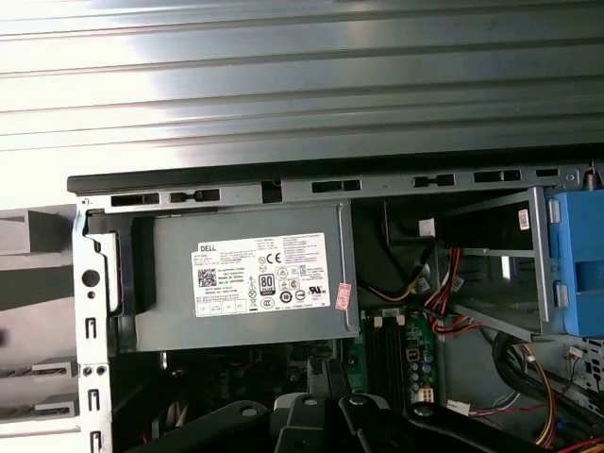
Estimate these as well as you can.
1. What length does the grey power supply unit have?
11.4 centimeters
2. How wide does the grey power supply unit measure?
7.6 centimeters
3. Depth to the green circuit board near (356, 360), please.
35.1 centimeters
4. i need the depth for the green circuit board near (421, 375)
34.9 centimeters
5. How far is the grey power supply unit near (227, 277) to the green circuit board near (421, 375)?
23.2 centimeters
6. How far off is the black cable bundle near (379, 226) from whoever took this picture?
36.8 centimeters
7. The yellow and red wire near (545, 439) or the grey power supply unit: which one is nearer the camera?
the grey power supply unit
